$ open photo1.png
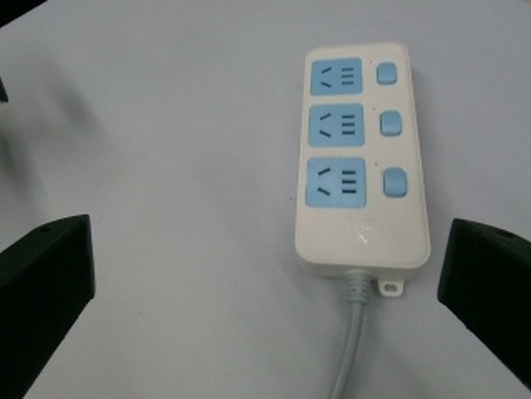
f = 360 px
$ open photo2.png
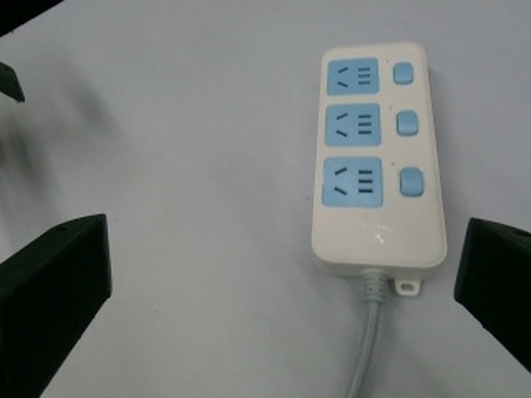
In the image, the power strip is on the right.
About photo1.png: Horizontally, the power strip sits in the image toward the right.
